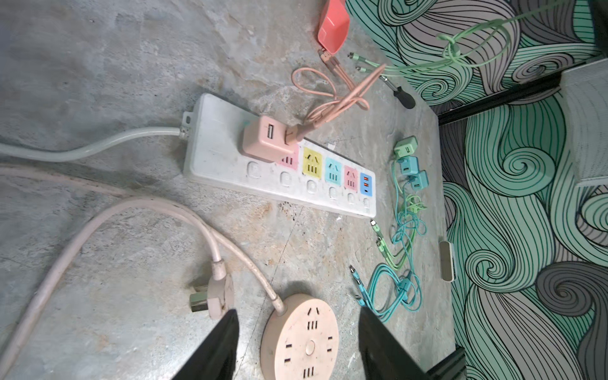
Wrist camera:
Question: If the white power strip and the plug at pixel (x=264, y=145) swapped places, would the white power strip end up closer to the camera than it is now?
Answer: yes

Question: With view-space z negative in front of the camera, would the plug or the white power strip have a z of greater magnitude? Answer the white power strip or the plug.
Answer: the white power strip

